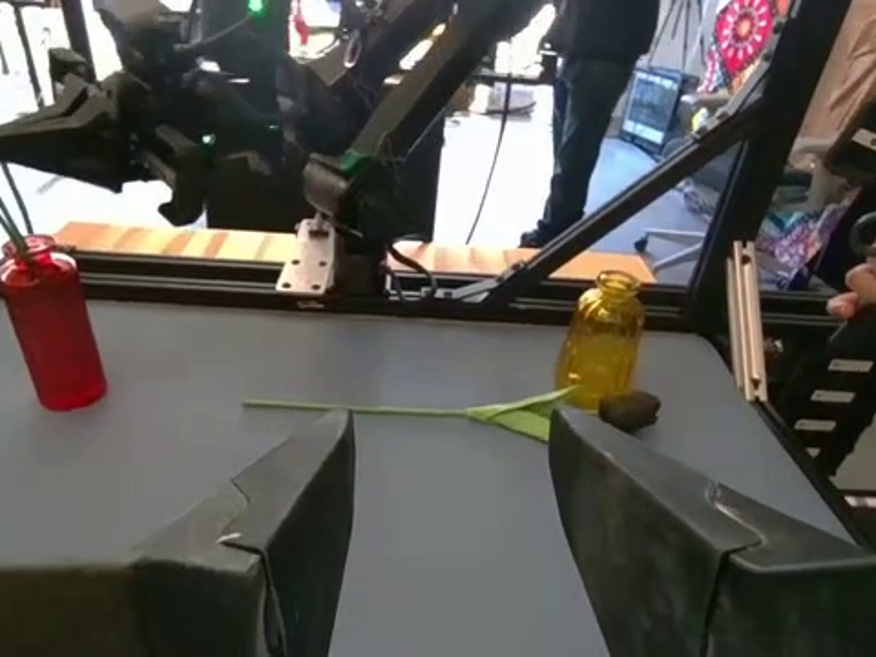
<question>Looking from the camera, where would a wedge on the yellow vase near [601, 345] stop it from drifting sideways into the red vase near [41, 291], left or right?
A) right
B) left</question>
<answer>B</answer>
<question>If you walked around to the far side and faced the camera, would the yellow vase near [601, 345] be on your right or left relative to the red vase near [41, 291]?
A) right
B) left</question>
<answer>B</answer>
